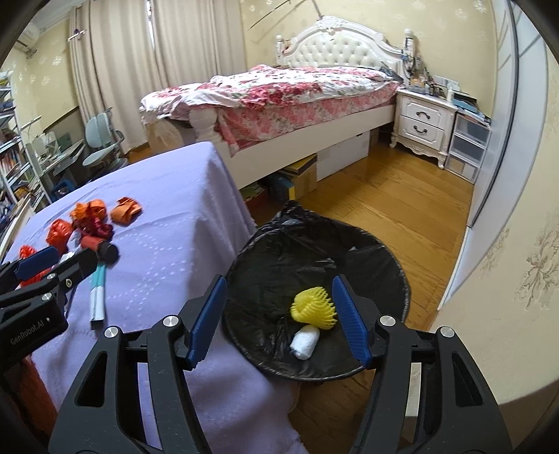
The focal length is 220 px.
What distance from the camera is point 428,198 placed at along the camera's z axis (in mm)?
1128

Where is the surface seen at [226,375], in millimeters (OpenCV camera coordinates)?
(-47, 131, 152)

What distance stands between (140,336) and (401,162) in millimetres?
1797

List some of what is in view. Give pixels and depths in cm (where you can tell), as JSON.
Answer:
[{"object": "black bag", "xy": [280, 244], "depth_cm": 38.0}, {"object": "white wad", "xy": [304, 344], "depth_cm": 29.0}, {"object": "yellow foam net", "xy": [313, 307]}, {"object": "wooden floor", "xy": [384, 210], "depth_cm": 108.3}]

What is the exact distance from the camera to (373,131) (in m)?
1.557

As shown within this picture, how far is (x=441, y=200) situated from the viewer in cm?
110.0

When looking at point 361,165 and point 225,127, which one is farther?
point 361,165

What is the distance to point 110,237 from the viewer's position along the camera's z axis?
0.208 meters

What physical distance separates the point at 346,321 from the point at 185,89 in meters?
1.875

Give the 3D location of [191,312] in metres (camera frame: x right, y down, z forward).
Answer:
(-0.038, 0.036, 0.080)

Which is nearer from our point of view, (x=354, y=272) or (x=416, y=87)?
(x=354, y=272)

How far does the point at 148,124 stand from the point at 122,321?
6.809ft

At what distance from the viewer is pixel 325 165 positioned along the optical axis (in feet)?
4.136

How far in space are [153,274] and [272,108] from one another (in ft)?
2.649

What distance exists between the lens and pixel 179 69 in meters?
2.070

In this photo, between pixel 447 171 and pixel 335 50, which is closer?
pixel 447 171

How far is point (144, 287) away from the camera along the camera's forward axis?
153 millimetres

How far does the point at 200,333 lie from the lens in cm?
7.1
